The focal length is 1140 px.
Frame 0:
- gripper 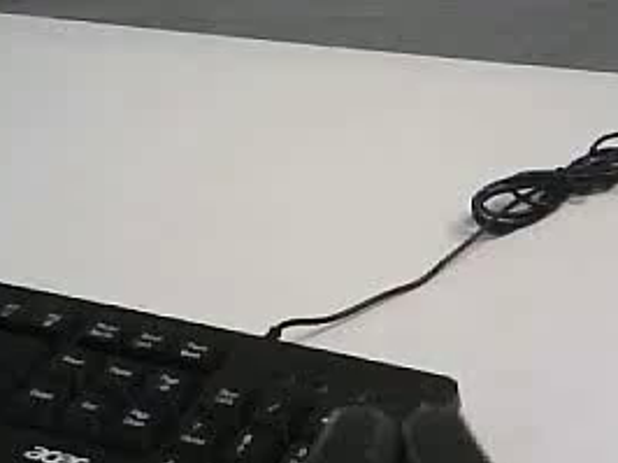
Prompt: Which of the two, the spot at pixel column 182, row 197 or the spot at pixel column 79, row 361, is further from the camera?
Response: The spot at pixel column 182, row 197.

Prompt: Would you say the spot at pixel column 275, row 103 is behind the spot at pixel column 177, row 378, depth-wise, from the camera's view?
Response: Yes.

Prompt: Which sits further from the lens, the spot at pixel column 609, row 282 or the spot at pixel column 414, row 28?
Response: The spot at pixel column 414, row 28.

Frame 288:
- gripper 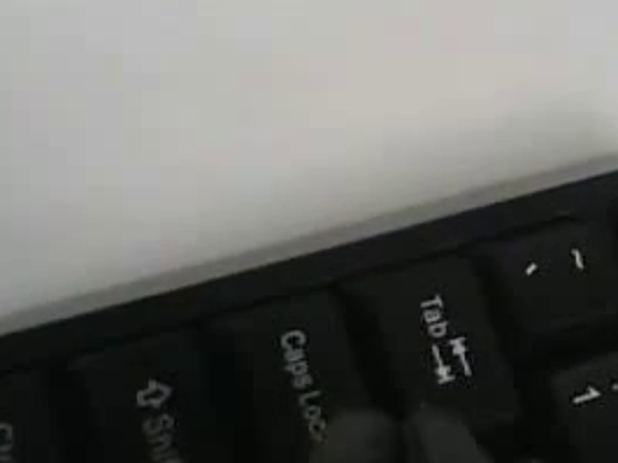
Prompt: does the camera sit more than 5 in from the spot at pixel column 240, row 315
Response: Yes.

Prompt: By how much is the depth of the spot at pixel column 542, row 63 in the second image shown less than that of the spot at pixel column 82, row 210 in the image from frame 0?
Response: 14.3 in.

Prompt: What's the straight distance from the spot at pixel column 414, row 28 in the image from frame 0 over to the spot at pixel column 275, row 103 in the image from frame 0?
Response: 15.0 in.

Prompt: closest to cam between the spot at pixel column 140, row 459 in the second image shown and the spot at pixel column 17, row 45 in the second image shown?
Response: The spot at pixel column 140, row 459 in the second image shown.

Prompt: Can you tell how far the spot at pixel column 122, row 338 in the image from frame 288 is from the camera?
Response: 5.9 in.

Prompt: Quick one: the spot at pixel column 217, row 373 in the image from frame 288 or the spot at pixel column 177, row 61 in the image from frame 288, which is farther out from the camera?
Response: The spot at pixel column 177, row 61 in the image from frame 288.

